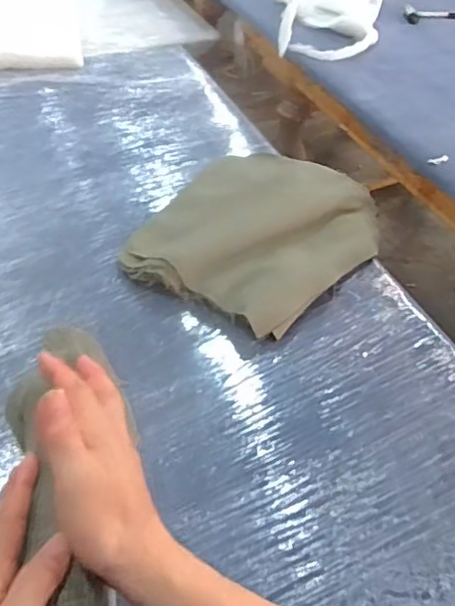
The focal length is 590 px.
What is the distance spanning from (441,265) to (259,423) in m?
1.57

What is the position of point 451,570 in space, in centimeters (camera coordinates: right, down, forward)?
(31.8, 37.0, 85.3)

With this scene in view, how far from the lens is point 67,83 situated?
1666 mm

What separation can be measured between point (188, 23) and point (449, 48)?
88.4cm

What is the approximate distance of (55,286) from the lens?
1163 millimetres

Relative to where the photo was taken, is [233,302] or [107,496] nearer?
[107,496]

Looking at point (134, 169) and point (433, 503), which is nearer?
point (433, 503)

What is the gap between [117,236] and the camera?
1.25m

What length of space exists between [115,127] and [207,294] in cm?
68.3

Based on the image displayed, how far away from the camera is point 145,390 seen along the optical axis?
3.411ft

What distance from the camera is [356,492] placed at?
924mm

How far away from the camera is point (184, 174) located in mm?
1411

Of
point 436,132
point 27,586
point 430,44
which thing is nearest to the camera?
point 27,586

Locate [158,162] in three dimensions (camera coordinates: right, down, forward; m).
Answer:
(-0.171, -0.362, 1.462)

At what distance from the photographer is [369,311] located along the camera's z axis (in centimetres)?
118.5

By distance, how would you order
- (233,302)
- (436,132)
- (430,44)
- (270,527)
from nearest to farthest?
1. (270,527)
2. (233,302)
3. (436,132)
4. (430,44)

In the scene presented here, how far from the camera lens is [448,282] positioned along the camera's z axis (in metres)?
2.29

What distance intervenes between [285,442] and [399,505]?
0.20 m

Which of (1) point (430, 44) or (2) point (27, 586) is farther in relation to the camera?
(1) point (430, 44)

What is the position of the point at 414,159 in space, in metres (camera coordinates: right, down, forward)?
(0.449, -0.347, 1.347)

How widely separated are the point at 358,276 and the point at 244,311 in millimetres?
302

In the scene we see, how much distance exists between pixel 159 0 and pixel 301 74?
74.3 centimetres

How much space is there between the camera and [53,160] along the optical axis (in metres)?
1.44
